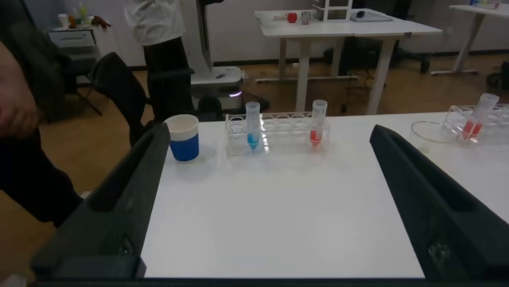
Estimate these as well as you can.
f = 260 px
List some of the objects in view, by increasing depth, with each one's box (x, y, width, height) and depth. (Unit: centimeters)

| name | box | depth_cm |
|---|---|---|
| white table | [142, 113, 367, 165] | 45.6 |
| blue and white cup | [165, 114, 34, 48] | 54.4 |
| tube with red liquid | [310, 100, 18, 47] | 54.5 |
| tube with blue liquid | [246, 102, 15, 48] | 55.6 |
| tube with red liquid | [462, 93, 37, 47] | 59.3 |
| clear test tube rack | [225, 112, 105, 44] | 61.3 |
| white table | [254, 9, 187, 106] | 168.4 |
| red apple | [287, 13, 10, 10] | 200.2 |
| metal can | [301, 11, 11, 14] | 202.5 |
| black office chair | [63, 58, 40, 58] | 222.5 |
| white table | [430, 4, 79, 72] | 279.6 |

